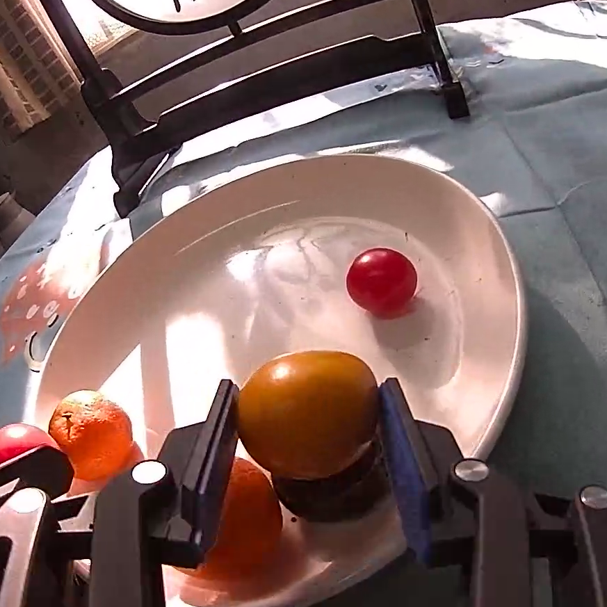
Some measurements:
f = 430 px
If the photo is trimmed a little at a time from the top, which of the mandarin at (91, 433) or the small red cherry tomato at (382, 281) gets cut off first?
Answer: The small red cherry tomato
Taking x to grow rightward, would the offset dx = x_object - x_centre for the mandarin at (91, 433) be negative or positive?
Answer: Negative
